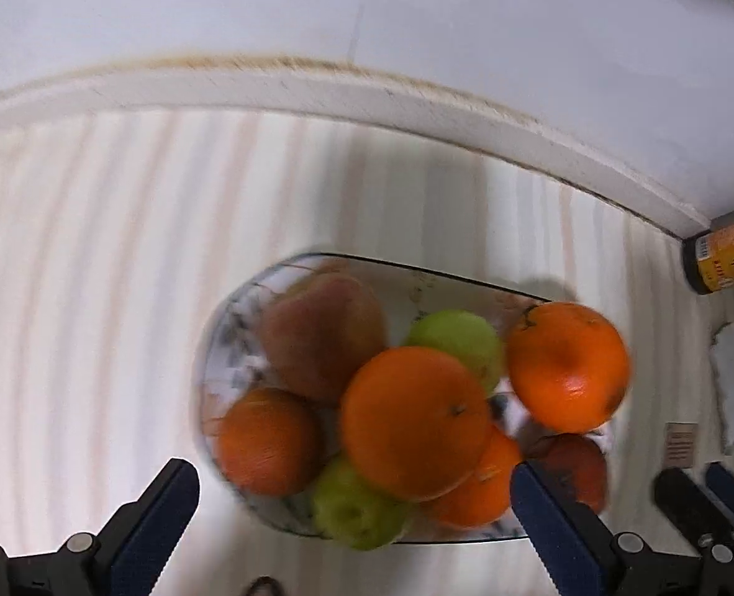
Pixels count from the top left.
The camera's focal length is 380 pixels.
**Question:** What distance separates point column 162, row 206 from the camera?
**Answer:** I'd say 22.7 centimeters.

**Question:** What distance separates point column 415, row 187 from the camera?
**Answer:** I'd say 26.4 centimeters.

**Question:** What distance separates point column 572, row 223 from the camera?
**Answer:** I'd say 28.9 centimeters.

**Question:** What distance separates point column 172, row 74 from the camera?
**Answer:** I'd say 21.1 centimeters.

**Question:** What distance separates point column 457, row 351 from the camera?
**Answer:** I'd say 17.4 centimeters.

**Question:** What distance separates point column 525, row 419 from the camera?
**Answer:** I'd say 23.2 centimeters.

